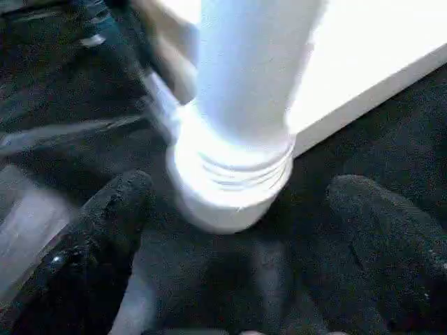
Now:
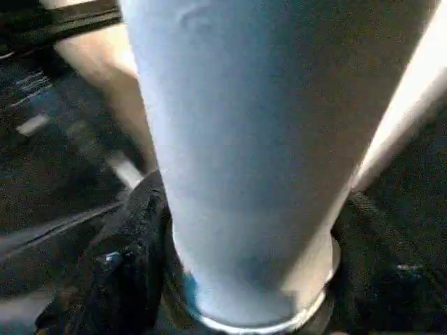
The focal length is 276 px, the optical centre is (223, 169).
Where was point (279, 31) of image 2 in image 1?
out of view
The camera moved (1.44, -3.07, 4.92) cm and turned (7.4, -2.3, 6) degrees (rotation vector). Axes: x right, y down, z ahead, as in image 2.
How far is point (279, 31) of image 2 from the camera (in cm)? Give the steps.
Same point in image 1: out of view, so can't triangulate
Depth by eye ≈ 3.4 cm
